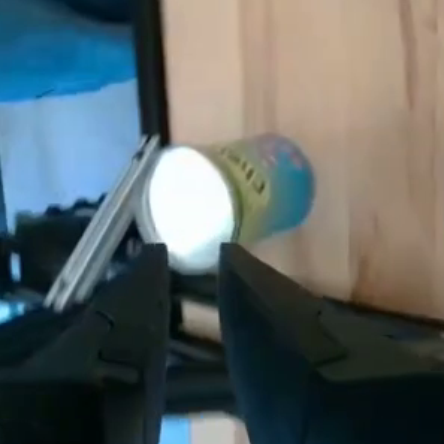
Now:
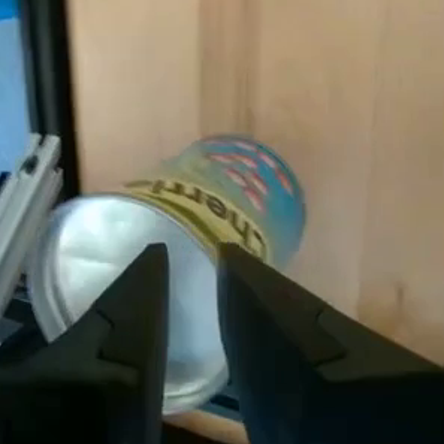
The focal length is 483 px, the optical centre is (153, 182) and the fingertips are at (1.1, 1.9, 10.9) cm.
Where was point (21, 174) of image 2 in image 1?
[133, 160]
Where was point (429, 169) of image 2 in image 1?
[383, 138]
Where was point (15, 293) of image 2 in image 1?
[123, 237]
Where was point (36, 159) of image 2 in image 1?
[143, 151]
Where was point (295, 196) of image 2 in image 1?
[302, 167]
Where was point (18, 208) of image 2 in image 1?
[128, 183]
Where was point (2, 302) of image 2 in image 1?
[110, 248]
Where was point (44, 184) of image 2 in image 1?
[146, 168]
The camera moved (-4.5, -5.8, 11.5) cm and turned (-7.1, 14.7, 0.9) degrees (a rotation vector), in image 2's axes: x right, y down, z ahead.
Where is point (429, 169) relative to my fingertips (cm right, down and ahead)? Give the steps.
In image 1: (383, 138)
Lens distortion: small
Without the rotation = (383, 138) rotated by (7.1, -14.7, -0.9) degrees = (246, 80)
Disparity in x = 246 - 429 = -183 px
Pixels from centre = 246 - 153 = 93 px
Depth = (focal length * move right - pixels from centre * move ahead) / disparity = (483 * (-4.5) - 93 * 11.5) / (-183) = (-2173.5 - 1069.5) / (-183) = -3243 / (-183) = 17.7 cm
Right of the camera ~ 10.3 cm
Down from the camera ~ -0.5 cm
Offset = (right, down, depth) - fingertips = (10.3, -0.5, 17.7) - (1.1, 1.9, 10.9) = (9.2, -2.4, 6.8) cm
If I closed now, would that point be between the fingertips? no
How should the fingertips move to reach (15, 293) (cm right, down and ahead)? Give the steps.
In image 1: (123, 237)
Lens distortion: small
Without the rotation = (123, 237) rotated by (7.1, -14.7, -0.9) degrees = (-5, 179)
Disparity in y = 179 - 293 = -114 px
Pixels from centre = 179 - 182 = -3 px
Depth = (focal length * move down - pixels from centre * move ahead) / disparity = (483 * (-5.8) - (-3) * 11.5) / (-114) = (-2801.4 - (-34.5)) / (-114) = -2766.9 / (-114) = 24.3 cm
Right of the camera = (x - centre x) * depth / focal length = (15 - 153) * 24.3 / 483 = -6.9 cm
Down from the camera = (y - centre y) * depth / focal length = (293 - 182) * 24.3 / 483 = 5.6 cm
Offset = (right, down, depth) - fingertips = (-6.9, 5.6, 24.3) - (1.1, 1.9, 10.9) = (-8.0, 3.7, 13.4) cm
If I closed now, would that point be between the fingertips? no
